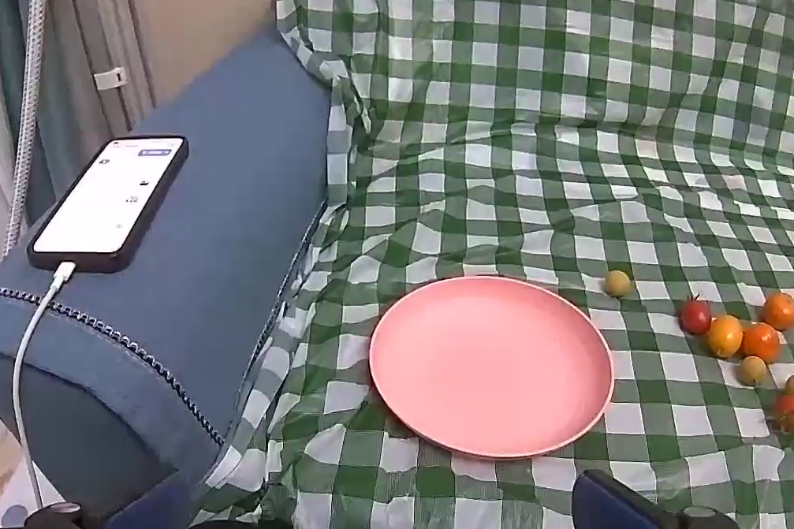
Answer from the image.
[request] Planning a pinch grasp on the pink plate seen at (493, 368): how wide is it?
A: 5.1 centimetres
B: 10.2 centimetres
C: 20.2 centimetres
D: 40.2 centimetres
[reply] C
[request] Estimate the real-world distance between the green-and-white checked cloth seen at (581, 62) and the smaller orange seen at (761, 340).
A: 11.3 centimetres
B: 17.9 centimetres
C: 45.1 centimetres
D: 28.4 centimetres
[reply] C
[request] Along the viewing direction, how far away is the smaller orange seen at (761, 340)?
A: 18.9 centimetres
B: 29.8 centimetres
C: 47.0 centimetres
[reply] C
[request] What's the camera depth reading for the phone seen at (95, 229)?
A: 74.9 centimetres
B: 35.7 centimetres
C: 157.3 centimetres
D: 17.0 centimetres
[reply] B
